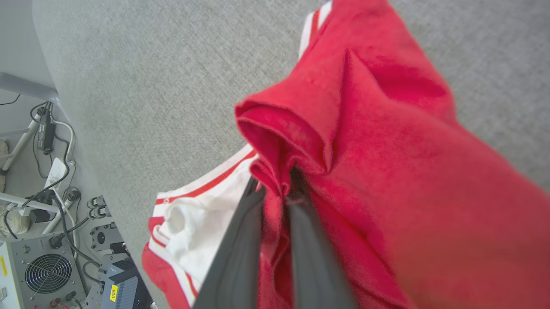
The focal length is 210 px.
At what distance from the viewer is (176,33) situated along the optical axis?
134mm

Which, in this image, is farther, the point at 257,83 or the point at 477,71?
the point at 257,83

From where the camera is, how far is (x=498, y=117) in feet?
0.25

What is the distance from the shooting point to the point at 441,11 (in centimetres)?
8.7

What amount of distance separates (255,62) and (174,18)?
0.228 ft

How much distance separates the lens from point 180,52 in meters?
0.13

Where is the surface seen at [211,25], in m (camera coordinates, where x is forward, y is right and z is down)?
(0.124, -0.037, -0.075)

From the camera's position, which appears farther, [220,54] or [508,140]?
[220,54]

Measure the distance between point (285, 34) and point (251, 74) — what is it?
2.7 cm

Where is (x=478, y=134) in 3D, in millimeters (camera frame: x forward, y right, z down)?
(78, 79, -6)

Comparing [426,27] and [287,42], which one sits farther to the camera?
[287,42]

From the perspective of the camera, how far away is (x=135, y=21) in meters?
0.15

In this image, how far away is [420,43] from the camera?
88 millimetres

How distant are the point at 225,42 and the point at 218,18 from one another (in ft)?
0.05

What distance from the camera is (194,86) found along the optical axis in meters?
0.13

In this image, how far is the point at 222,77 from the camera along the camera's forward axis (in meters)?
0.12

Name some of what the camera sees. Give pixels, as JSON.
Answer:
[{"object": "garment", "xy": [387, 172]}]

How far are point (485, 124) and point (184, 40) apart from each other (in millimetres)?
160
